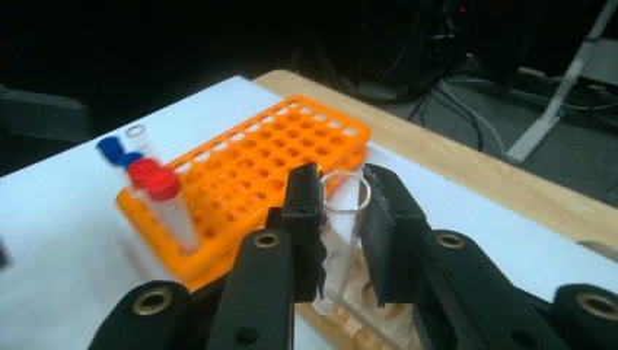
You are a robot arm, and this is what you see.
**Could you tell me the width of the red cap seen at (162, 184)? Answer in a sentence.**
The width of the red cap seen at (162, 184) is 1.7 centimetres.

**Between the orange rack seen at (232, 171) and the blue cap seen at (110, 148), which is at greater depth? Answer in a sentence.**
Comparing the orange rack seen at (232, 171) with the blue cap seen at (110, 148), the object at greater depth is the orange rack.

**What's the straight distance from the orange rack seen at (232, 171) over to the red cap seen at (162, 184)? Answer in a sentence.**
In the real scene, the orange rack seen at (232, 171) and the red cap seen at (162, 184) are separated by 12.2 centimetres, point to point.

